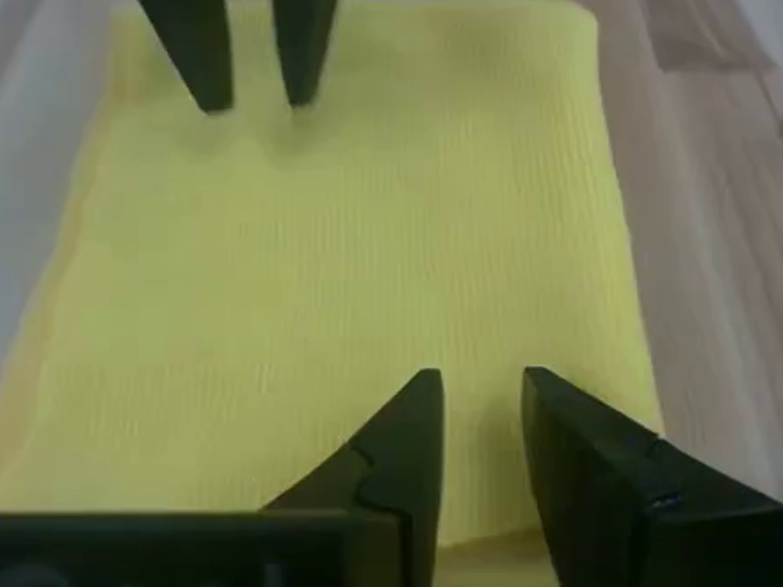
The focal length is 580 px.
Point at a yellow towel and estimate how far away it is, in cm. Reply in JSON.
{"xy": [365, 239], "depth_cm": 14.0}
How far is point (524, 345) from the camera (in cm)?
12.6
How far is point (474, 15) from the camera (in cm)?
17.2
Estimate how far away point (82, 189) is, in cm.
15.6
